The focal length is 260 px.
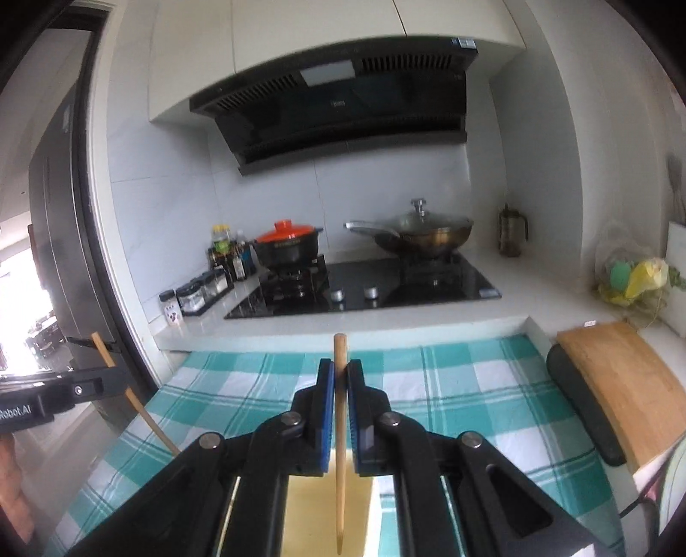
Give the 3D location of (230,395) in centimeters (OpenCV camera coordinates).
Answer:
(-22.7, 20.8, 49.3)

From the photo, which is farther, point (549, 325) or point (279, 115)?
point (279, 115)

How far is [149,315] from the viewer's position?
67.9cm

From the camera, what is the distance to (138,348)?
635mm

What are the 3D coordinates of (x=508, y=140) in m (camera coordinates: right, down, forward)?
(0.654, -0.599, 0.724)

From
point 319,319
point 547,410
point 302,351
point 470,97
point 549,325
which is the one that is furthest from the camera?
point 470,97

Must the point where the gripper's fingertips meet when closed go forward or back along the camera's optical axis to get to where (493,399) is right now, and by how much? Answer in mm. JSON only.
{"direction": "forward", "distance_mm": 237}

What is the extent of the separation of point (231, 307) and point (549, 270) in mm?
1040

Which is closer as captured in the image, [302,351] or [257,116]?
[302,351]

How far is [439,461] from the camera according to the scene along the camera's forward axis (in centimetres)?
6.4

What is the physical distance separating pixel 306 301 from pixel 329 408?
0.660 meters

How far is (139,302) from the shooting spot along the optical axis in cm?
63.5

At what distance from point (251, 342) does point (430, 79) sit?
963mm

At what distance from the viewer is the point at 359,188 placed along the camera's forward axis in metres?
0.979

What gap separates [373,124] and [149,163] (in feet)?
2.610

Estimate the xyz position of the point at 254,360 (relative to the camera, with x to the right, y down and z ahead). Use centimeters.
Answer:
(-19.8, 15.3, 59.0)

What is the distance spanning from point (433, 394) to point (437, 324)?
16.1cm

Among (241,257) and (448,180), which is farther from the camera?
(241,257)

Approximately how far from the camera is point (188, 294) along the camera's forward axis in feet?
2.489

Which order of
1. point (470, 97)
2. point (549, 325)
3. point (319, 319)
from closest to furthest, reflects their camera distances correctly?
point (549, 325)
point (319, 319)
point (470, 97)

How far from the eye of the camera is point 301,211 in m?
1.051

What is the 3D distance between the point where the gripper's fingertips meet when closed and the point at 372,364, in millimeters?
409

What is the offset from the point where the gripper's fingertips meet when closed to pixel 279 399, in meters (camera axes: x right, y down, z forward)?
(-0.115, 0.162, 0.340)

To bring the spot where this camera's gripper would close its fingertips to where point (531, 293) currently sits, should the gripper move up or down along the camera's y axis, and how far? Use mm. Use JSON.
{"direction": "up", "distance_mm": 43}

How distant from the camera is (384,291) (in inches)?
28.27

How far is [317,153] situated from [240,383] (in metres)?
0.812

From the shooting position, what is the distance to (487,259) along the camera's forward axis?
83.6 centimetres
